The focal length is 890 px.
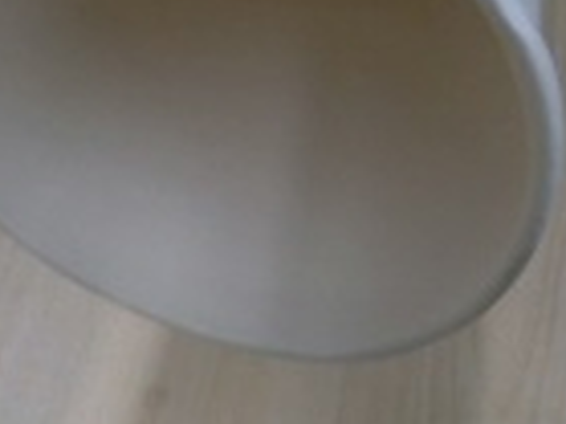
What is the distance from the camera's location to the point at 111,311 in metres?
0.219

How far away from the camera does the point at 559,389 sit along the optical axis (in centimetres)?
22.6

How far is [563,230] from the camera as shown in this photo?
0.251 metres

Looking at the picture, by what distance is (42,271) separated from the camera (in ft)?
0.728

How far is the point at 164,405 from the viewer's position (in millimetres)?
209

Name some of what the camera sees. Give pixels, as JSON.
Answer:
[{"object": "cup", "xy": [230, 59]}]

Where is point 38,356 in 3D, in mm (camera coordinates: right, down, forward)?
(-60, 35, 210)

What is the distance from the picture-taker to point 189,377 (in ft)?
0.703

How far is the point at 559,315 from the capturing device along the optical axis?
0.778ft

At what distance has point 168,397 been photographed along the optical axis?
21.1 cm
